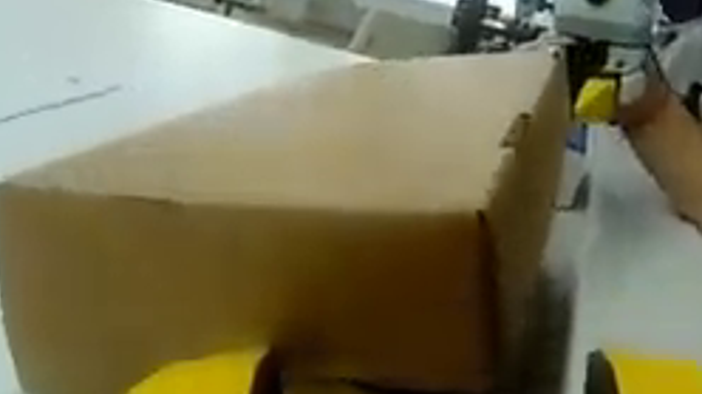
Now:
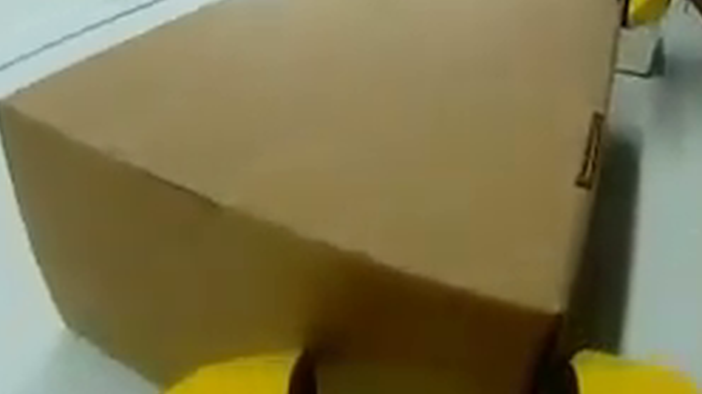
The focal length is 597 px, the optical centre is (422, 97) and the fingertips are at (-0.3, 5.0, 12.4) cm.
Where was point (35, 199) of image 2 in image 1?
[11, 266]
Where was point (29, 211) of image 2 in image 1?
[5, 277]
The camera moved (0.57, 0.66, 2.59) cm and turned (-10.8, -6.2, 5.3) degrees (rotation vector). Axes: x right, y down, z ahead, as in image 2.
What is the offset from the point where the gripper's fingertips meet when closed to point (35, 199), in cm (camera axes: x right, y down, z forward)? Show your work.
Match in image 1: (11, 266)
Lens distortion: too large to triangulate
Depth by eye ~ 14.1 cm
Right of the camera ~ -10.9 cm
Down from the camera ~ 2.9 cm
From the fingertips = (right, down, depth) - fingertips = (-10.9, 2.9, 14.1) - (-0.3, 5.0, 12.4) = (-10.6, -2.1, 1.7) cm
Would the fingertips close on that exact spot? no
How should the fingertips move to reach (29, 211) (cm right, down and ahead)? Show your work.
Match in image 1: (5, 277)
Lens distortion: too large to triangulate
Depth by eye ~ 14.6 cm
Right of the camera ~ -11.6 cm
Down from the camera ~ 3.4 cm
From the fingertips = (right, down, depth) - fingertips = (-11.6, 3.4, 14.6) - (-0.3, 5.0, 12.4) = (-11.3, -1.6, 2.2) cm
Would the fingertips close on that exact spot? no
